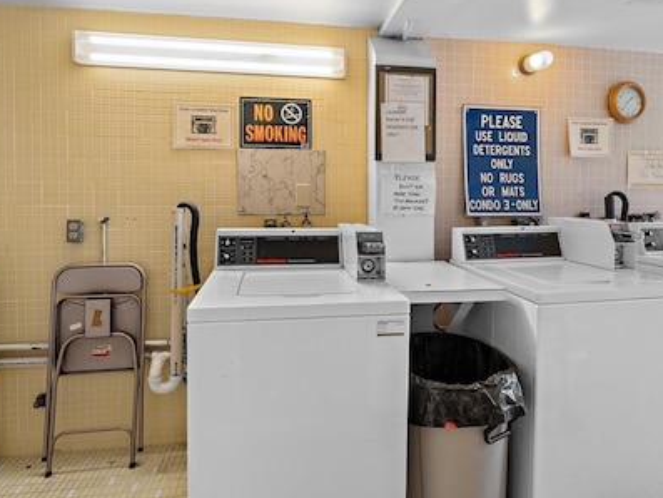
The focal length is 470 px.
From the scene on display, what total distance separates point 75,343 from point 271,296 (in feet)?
4.70

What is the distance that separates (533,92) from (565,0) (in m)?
0.72

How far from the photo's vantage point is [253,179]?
2.73 meters

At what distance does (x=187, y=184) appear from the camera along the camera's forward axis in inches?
106

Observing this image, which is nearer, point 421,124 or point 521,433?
point 521,433

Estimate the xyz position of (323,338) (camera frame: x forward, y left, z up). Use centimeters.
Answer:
(167, 3, -31)

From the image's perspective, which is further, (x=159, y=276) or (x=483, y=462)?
(x=159, y=276)

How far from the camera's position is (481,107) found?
2.88 metres

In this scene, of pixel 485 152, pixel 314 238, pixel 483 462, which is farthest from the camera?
pixel 485 152

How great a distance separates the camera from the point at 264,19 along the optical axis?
2643 mm

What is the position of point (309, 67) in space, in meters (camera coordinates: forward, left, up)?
(2.63, 0.12, 1.05)

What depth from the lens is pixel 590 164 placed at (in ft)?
10.0

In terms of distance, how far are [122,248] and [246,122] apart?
99 centimetres

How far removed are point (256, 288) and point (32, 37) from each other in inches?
75.8

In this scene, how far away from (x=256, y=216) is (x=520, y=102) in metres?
1.83

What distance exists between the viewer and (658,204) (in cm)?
316

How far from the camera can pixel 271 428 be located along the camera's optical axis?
1.68 m

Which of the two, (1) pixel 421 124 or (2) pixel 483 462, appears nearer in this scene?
(2) pixel 483 462

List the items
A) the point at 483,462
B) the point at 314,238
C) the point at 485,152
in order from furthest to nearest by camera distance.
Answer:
1. the point at 485,152
2. the point at 314,238
3. the point at 483,462

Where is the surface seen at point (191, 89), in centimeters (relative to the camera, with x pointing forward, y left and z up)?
(264, 79, 92)

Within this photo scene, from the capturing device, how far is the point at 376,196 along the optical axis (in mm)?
2691

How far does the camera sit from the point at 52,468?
260 cm

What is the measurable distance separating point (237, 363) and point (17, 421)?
73.1 inches
